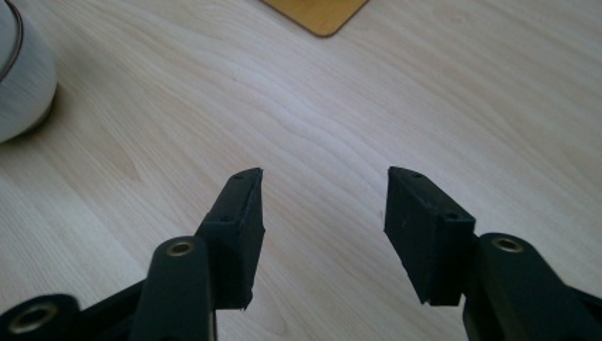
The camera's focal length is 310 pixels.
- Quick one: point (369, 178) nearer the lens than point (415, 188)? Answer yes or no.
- No
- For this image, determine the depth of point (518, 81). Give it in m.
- 0.269 m from the camera.
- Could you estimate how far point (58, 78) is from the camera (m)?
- Close to 0.277 m.
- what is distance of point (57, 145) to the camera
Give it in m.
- The camera is 0.253 m from point (57, 145).
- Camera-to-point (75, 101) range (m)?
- Roughly 0.268 m.
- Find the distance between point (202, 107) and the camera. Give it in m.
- Approximately 0.264 m.
